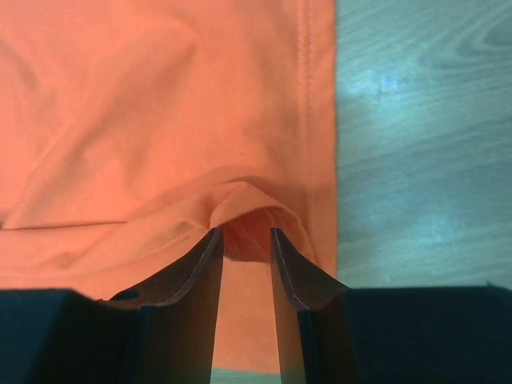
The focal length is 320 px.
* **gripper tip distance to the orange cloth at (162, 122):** 9 cm
